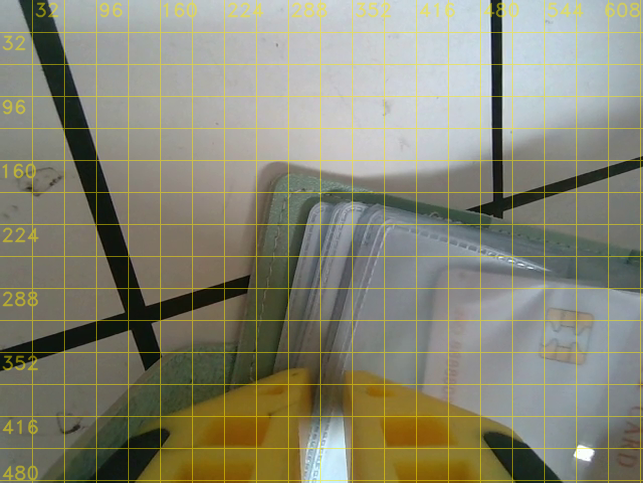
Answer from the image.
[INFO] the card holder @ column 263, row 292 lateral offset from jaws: left: 0.5 in
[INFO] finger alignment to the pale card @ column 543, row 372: right: 2.0 in and up: 0.2 in
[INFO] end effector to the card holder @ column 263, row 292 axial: 0.2 in
